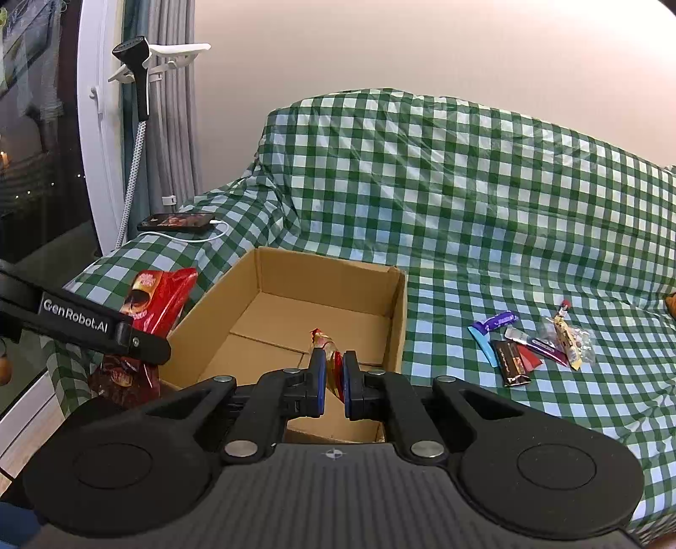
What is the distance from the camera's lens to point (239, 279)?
53.7cm

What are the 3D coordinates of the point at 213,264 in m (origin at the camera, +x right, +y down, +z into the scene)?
(-0.226, -0.034, 0.563)

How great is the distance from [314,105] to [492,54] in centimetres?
55.1

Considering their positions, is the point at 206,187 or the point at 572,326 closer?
the point at 572,326

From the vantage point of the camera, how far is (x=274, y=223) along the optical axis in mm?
783

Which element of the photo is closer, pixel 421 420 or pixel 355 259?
pixel 421 420

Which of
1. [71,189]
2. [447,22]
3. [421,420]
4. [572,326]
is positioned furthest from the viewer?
[71,189]

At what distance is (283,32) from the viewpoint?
782 mm

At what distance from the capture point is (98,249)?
1.025 m

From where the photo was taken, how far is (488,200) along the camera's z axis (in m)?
0.707

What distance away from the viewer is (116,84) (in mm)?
748

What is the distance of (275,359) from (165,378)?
0.181 meters

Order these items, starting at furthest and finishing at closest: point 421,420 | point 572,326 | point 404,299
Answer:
point 572,326 > point 404,299 > point 421,420

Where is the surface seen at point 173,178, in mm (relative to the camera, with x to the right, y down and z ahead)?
(-578, -377, 987)

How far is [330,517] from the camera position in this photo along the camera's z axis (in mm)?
39

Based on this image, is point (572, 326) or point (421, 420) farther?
point (572, 326)

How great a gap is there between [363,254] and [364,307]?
26.2 cm

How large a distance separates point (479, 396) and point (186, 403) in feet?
0.266

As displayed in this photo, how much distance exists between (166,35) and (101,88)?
0.303 meters

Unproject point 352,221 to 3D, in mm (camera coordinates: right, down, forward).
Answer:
(46, -159, 813)

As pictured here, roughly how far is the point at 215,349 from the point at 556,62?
1.146 m

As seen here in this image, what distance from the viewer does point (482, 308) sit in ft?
2.135

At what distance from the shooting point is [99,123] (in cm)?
80.8
